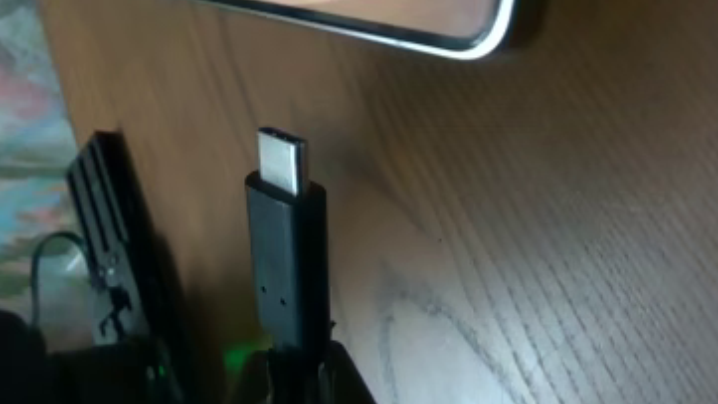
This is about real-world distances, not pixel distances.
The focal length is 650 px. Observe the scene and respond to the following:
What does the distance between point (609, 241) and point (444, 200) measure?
0.257 ft

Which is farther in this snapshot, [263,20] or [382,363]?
[263,20]

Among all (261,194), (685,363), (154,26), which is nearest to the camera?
(261,194)

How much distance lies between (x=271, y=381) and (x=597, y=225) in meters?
0.228

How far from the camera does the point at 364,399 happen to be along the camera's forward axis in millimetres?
78

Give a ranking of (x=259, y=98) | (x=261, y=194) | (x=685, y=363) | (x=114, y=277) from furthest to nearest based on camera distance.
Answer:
(x=114, y=277) > (x=259, y=98) > (x=685, y=363) > (x=261, y=194)

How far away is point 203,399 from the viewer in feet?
1.411

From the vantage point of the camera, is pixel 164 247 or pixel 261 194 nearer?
pixel 261 194

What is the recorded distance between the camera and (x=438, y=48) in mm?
69

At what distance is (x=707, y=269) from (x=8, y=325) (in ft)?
1.125

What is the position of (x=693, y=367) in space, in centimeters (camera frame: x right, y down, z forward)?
(12.3, 6.1, 26.1)

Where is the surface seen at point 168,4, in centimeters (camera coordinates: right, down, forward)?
(-14.7, -15.2, 47.6)

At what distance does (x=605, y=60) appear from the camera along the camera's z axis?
0.281m

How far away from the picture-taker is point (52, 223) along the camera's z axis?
1.232 m

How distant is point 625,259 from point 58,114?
3.050 ft

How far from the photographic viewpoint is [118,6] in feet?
1.714

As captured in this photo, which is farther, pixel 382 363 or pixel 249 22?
pixel 249 22

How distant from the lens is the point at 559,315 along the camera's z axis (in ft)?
0.955

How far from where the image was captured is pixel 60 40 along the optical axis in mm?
585

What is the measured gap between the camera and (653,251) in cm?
26.9

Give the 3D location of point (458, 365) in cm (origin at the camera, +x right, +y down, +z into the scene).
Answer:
(4.6, 7.7, 31.9)

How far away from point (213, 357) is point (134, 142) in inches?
7.31

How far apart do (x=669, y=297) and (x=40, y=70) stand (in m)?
0.879
